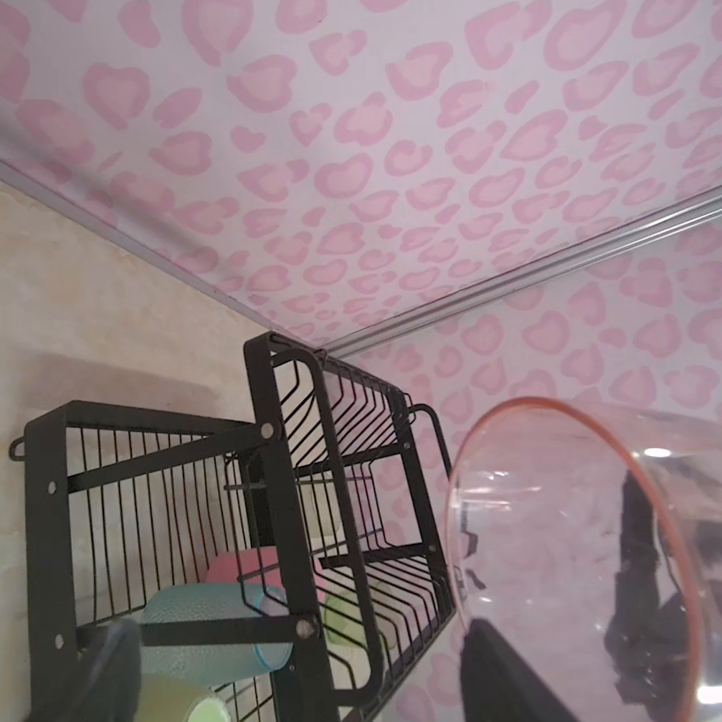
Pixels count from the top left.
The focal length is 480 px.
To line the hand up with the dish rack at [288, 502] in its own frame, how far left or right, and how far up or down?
The sideways and vertical offset from the gripper's axis to the dish rack at [288, 502] is 0.2 cm to the left and 8.7 cm down.

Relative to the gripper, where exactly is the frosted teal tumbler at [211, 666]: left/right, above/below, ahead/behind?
It needs 6.3 cm to the left, 27.3 cm down and 18.0 cm forward.

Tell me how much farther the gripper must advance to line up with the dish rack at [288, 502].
About 14.2 cm.

